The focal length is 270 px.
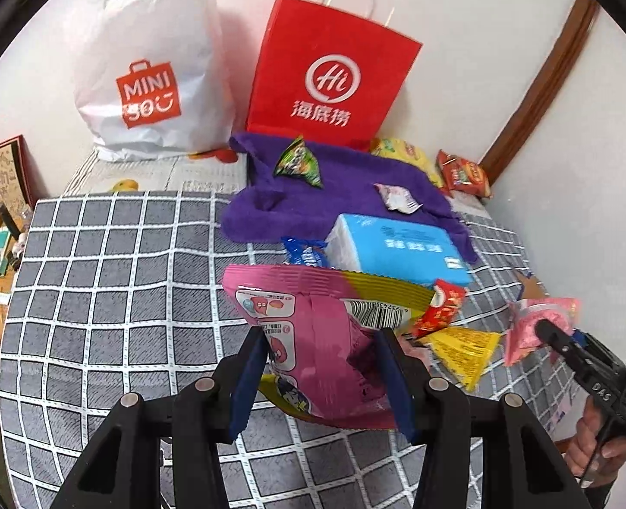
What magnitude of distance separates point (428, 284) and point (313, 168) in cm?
22.7

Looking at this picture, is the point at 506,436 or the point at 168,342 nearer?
the point at 506,436

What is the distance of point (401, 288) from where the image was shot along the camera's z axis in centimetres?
12.4

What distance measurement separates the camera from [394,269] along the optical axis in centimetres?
24.3

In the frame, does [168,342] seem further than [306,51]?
No

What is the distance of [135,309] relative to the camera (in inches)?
7.68

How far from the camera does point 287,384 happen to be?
11.3 centimetres

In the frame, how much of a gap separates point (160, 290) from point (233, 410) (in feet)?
0.62

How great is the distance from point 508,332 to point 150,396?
0.34 m

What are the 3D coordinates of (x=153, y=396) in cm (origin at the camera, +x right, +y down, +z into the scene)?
(-12.4, 10.6, 15.5)

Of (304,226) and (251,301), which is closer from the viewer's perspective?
(251,301)

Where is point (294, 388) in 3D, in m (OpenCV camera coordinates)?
(-0.009, 0.060, 0.108)

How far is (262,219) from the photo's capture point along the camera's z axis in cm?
26.9

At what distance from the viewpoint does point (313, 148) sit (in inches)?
16.83

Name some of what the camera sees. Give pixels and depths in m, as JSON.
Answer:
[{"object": "green snack", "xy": [300, 165], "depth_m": 0.362}, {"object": "pink-and-yellow snack bag", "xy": [308, 307], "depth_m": 0.111}, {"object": "small white packet", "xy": [394, 197], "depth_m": 0.401}, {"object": "blue tissue pack", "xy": [394, 247], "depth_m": 0.259}, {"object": "white plastic bag", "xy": [149, 78], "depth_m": 0.241}, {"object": "purple towel", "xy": [334, 191], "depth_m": 0.396}]

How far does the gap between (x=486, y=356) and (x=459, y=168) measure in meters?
0.55

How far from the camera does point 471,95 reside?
484 millimetres

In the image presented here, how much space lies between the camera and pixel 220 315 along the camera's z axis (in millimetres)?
222
